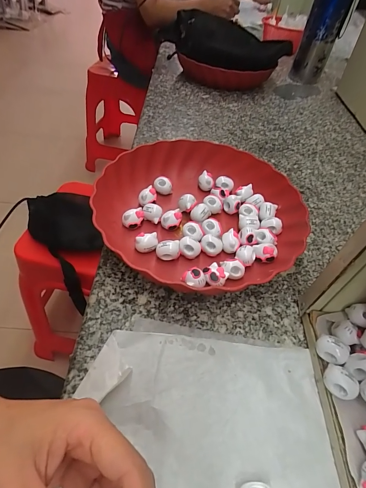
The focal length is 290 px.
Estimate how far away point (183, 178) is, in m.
0.325
